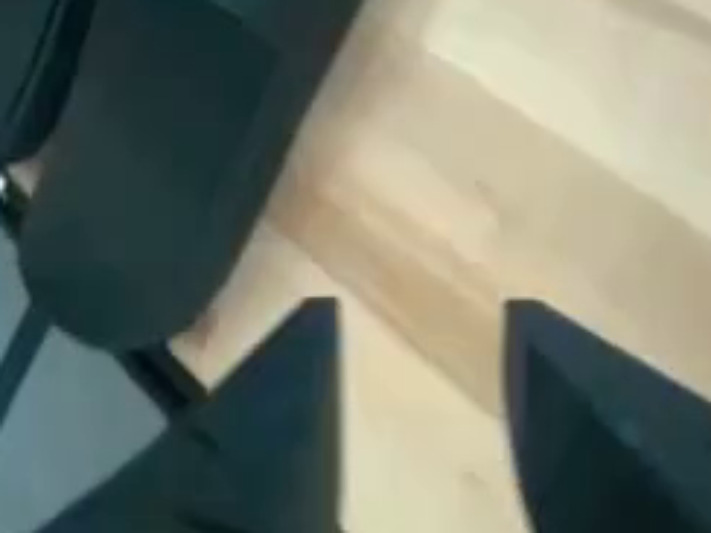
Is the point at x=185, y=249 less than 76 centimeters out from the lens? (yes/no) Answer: Yes
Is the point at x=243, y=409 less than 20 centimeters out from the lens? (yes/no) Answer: Yes
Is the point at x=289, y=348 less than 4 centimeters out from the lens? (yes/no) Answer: No
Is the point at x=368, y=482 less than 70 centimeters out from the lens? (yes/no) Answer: Yes
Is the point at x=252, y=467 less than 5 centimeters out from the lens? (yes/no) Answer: No
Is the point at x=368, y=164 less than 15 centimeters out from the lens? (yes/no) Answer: No
